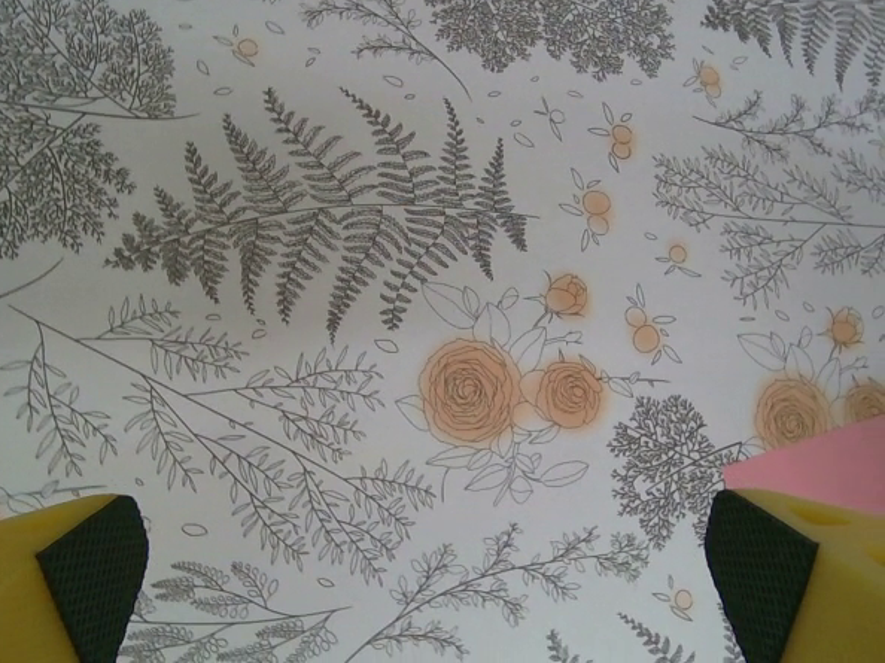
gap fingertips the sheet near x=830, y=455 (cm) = 24.1
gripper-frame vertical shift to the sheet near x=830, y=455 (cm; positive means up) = -9.6
